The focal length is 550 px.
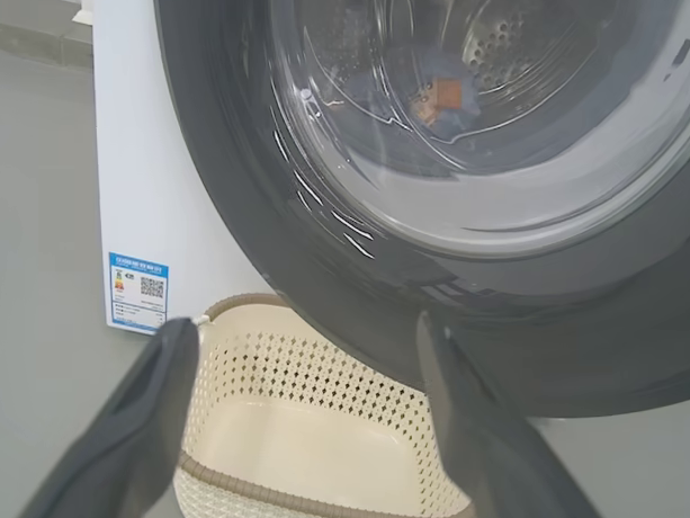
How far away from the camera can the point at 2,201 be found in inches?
30.19

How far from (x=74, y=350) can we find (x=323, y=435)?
293 mm

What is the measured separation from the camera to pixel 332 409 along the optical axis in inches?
24.52

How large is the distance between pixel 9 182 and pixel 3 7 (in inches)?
20.94

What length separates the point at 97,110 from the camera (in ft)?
1.508

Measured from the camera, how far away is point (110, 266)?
1.842 ft

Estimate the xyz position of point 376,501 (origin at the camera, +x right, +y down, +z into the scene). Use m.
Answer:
(0.031, 0.244, 0.560)

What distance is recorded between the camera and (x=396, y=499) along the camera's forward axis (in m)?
0.566

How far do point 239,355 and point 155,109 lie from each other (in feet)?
0.860

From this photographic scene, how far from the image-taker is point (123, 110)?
18.04 inches

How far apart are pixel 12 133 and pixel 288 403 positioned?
0.678 m

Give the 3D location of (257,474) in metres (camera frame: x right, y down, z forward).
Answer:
(-0.087, 0.216, 0.552)

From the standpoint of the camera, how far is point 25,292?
2.125ft

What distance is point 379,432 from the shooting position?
0.623 meters

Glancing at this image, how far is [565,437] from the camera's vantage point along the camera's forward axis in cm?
67.2

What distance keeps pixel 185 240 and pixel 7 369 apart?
0.242 m

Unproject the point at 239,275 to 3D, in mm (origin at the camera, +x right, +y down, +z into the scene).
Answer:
(-108, 18, 560)
